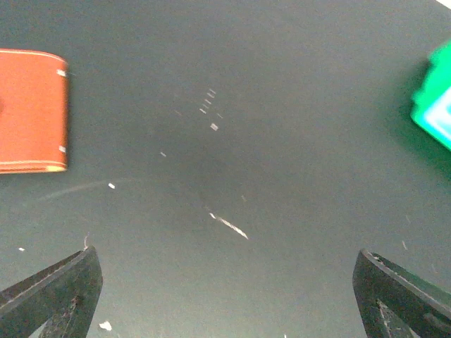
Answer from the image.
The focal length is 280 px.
Q1. Sideways move to line up with the orange leather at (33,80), please.
(A) left 6.8 inches (B) right 6.8 inches
A1. A

Q2. Would the hand remain short of the orange leather following a 10 inches forward move along its axis?
(A) No (B) Yes
A2. A

